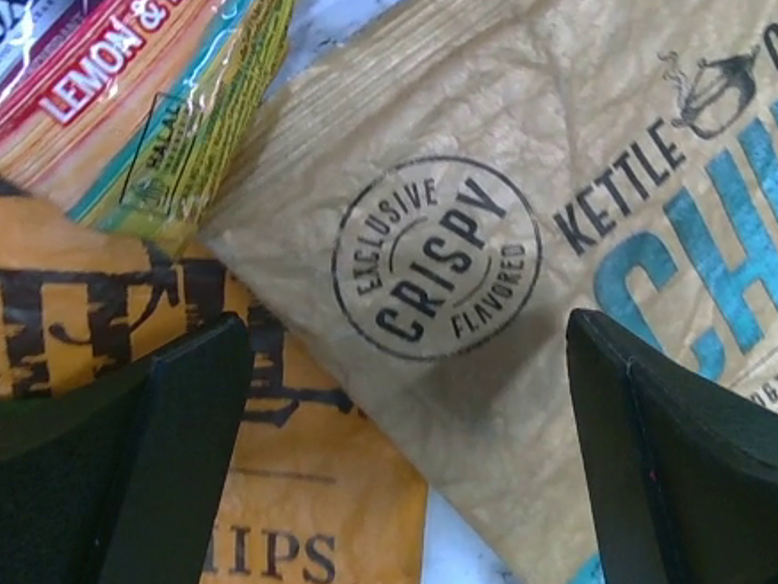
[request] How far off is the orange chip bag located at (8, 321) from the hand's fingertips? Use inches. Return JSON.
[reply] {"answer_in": 3.4}
